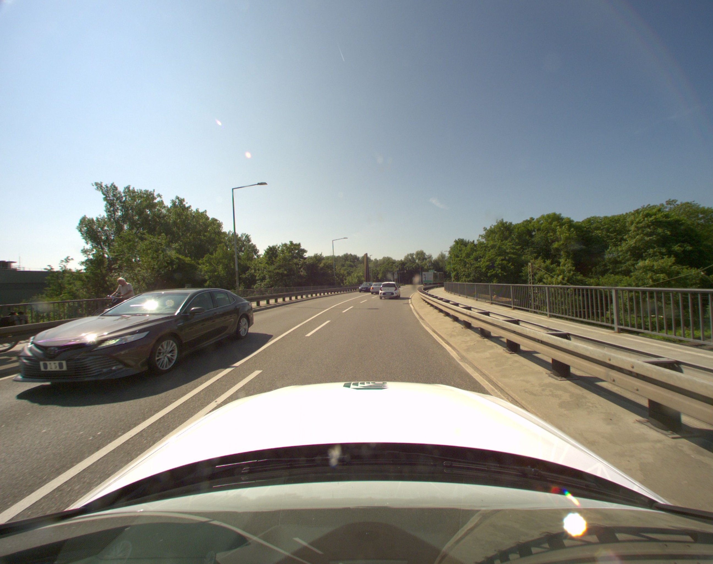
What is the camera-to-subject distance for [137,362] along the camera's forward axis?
459 cm

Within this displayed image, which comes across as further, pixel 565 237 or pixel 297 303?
pixel 565 237

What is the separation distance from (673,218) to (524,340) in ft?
246

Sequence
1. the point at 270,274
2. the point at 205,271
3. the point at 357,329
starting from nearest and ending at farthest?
the point at 357,329, the point at 270,274, the point at 205,271

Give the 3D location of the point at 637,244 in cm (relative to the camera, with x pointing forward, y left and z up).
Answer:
(5249, -5438, 706)

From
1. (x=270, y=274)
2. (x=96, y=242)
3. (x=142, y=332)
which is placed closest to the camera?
(x=142, y=332)

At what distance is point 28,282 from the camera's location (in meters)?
73.6

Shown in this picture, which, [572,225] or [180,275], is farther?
[572,225]

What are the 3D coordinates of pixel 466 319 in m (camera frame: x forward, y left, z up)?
(6.76, -2.65, -0.98)

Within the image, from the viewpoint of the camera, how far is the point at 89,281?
34.5m

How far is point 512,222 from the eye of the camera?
6709cm

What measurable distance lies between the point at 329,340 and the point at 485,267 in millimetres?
51718

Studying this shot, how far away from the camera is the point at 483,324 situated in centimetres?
563

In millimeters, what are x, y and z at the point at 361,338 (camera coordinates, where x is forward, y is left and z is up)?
(7410, -14, -1576)

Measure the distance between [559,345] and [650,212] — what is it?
7619cm

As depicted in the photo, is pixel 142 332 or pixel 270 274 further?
pixel 270 274

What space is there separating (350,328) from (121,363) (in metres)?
5.78

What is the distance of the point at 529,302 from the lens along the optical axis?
9397 millimetres

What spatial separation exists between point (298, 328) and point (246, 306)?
1985 millimetres

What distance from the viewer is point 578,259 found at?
2764 inches

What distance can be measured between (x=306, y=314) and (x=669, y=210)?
7536 cm

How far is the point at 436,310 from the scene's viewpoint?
12581mm

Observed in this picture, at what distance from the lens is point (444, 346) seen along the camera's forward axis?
619 cm
